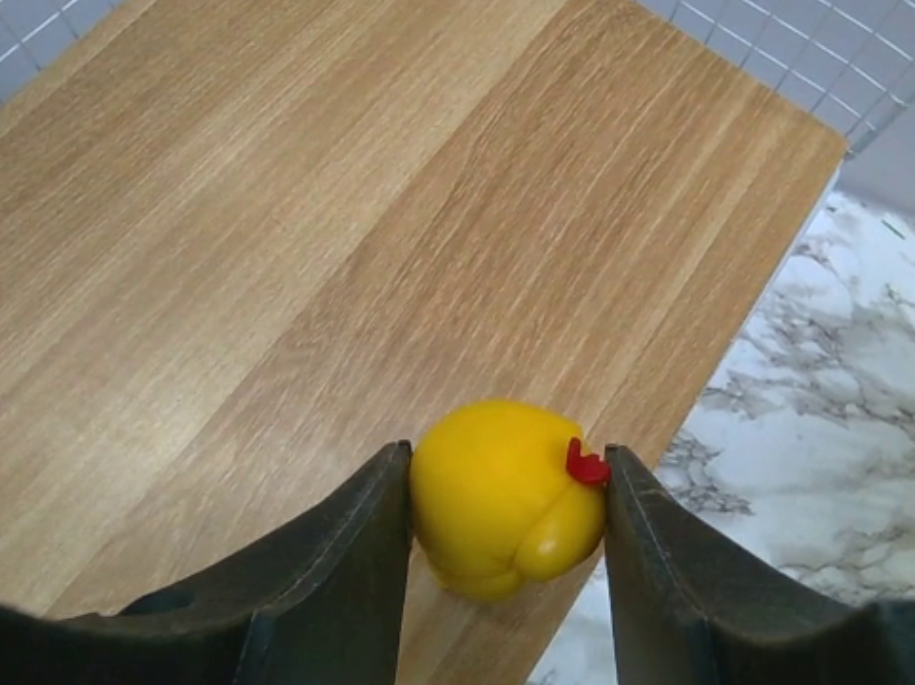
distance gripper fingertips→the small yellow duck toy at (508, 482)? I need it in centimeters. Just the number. 2.5
